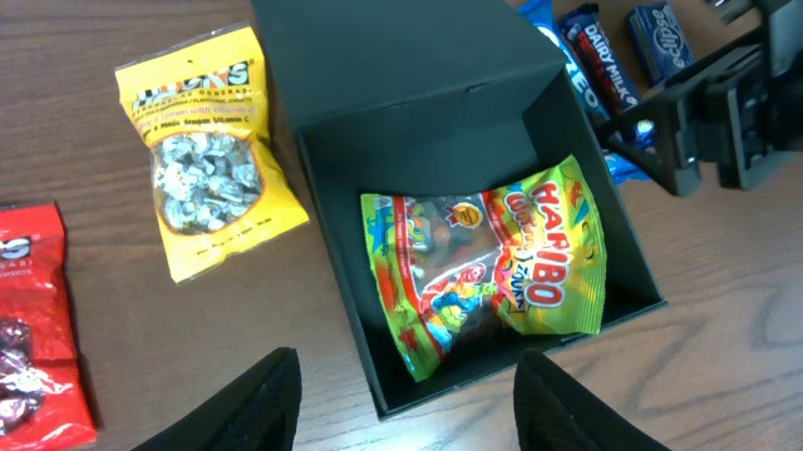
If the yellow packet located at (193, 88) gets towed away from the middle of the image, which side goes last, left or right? right
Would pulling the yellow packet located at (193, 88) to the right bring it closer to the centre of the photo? yes
